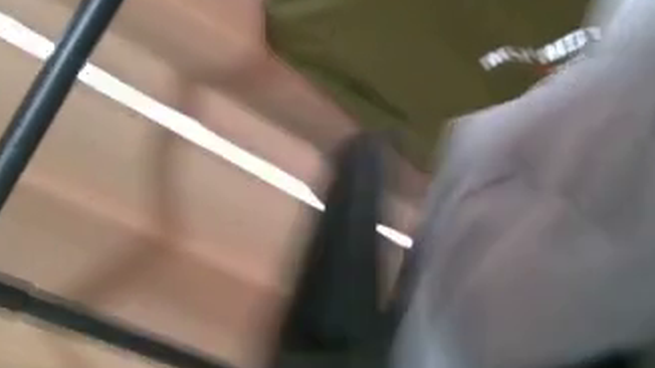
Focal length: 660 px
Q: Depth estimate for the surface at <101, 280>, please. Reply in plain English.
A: It's 0.666 m away.
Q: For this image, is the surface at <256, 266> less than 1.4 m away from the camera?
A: Yes.
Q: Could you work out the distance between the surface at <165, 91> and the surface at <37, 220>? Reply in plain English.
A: Roughly 0.176 m in a straight line.
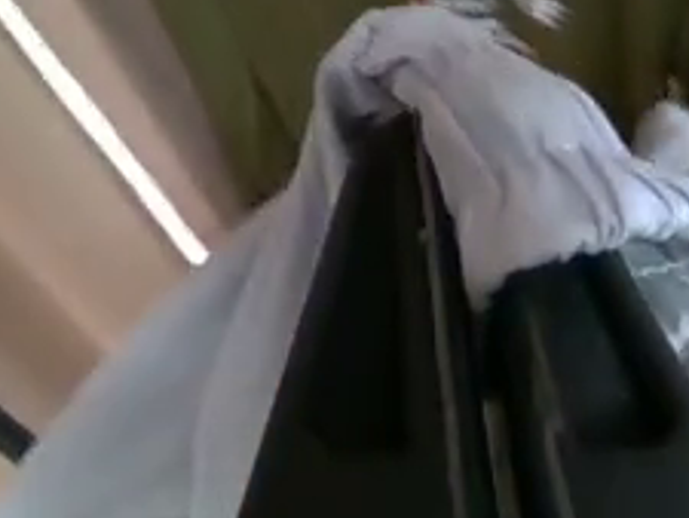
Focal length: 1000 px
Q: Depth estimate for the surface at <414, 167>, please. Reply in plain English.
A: It's 0.110 m away.
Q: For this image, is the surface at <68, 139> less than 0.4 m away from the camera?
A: No.
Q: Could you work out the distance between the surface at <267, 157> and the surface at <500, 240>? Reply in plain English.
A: Roughly 0.758 m in a straight line.
